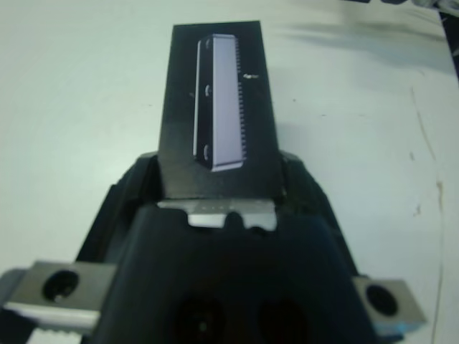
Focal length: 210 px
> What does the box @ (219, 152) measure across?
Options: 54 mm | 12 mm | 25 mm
54 mm
